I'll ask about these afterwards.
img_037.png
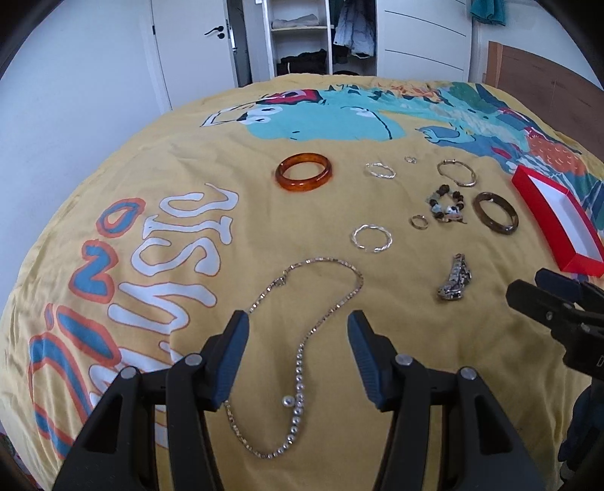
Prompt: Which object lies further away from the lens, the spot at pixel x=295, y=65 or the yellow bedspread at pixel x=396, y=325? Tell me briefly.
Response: The spot at pixel x=295, y=65, I'd say.

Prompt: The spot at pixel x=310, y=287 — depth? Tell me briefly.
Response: Close to 0.178 meters.

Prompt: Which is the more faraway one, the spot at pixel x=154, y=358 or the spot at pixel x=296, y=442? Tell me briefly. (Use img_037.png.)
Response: The spot at pixel x=154, y=358 is more distant.

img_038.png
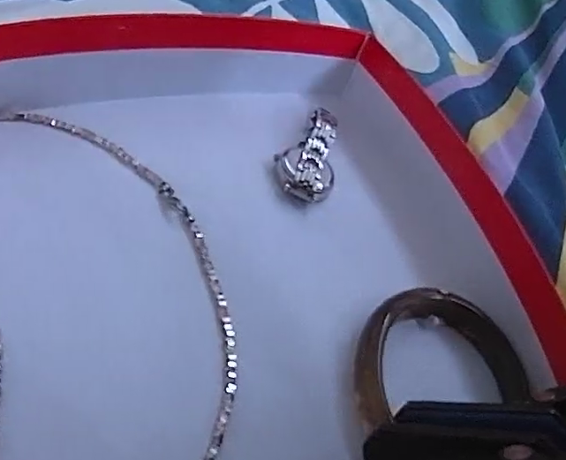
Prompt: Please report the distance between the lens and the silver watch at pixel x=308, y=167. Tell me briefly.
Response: Maybe 0.210 meters.

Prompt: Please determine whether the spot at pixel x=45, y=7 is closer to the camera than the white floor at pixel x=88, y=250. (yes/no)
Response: No

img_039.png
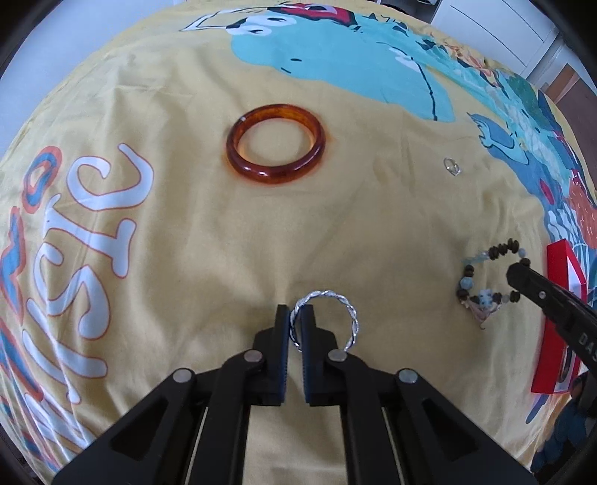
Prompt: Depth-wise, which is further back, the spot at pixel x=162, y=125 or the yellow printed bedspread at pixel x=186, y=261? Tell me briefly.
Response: The spot at pixel x=162, y=125 is the more distant one.

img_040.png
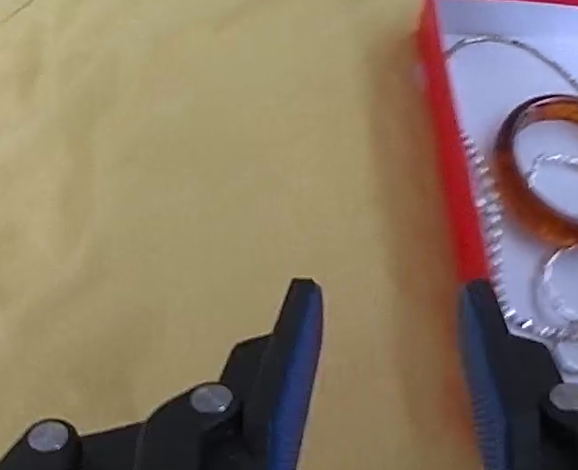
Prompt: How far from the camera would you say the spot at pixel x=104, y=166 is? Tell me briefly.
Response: I'd say 0.234 meters.

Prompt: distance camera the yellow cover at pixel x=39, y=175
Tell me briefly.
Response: It's about 0.233 meters away.

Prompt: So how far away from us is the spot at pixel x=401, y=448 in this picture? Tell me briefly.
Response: I'd say 0.178 meters.

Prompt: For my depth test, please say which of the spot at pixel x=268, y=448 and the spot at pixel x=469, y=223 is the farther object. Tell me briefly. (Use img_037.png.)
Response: The spot at pixel x=469, y=223, it's more distant.

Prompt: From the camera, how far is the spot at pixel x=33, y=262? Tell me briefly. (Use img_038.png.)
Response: Looks like 0.147 meters.

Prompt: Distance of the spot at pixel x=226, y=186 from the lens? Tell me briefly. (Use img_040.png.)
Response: Looks like 0.225 meters.

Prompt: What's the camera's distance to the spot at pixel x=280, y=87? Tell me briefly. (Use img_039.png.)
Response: Looks like 0.172 meters.

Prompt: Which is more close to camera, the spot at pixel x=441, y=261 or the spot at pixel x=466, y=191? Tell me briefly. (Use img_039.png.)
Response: The closer one is the spot at pixel x=441, y=261.

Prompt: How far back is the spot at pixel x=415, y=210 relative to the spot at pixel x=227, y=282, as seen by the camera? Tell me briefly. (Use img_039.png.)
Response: 0.027 meters more distance.

